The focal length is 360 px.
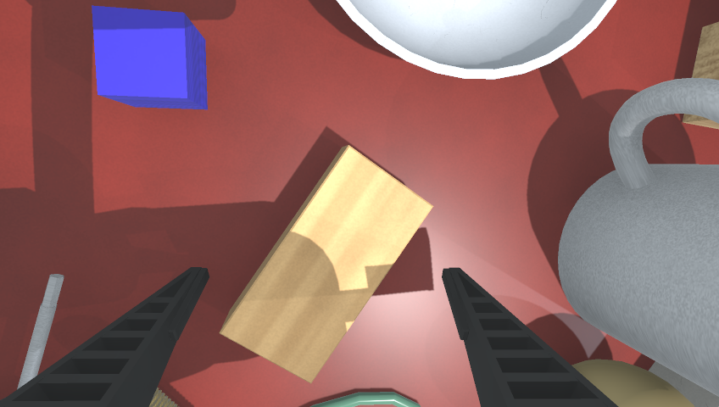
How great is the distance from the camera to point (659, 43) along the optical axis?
6.09 inches

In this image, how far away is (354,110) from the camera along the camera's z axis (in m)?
0.137

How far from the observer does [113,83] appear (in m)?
0.102

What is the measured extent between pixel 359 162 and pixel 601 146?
11.0cm

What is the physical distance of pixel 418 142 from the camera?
14.3cm

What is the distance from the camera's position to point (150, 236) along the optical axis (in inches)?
5.14

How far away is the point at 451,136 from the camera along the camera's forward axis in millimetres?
144

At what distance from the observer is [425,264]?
149 millimetres

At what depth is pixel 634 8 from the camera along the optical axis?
0.495 feet

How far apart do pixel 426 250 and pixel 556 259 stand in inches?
2.35

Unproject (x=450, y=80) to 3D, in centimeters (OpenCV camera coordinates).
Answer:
(3.6, -4.8, 14.2)

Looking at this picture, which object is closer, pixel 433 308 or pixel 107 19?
pixel 107 19

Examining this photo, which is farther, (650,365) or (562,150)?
(650,365)

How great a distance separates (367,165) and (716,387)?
12.3cm

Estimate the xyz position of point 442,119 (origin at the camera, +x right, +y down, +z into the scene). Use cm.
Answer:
(3.3, -3.3, 14.3)

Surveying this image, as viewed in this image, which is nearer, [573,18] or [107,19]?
[107,19]

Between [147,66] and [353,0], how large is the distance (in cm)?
6.4
